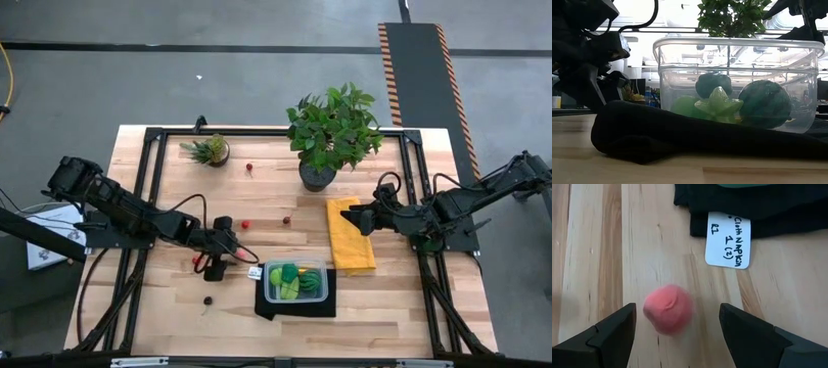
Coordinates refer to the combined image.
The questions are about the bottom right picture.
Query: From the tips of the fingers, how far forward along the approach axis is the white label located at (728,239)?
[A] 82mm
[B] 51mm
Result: [B]
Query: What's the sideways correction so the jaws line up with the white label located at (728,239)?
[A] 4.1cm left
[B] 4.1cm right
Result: [B]
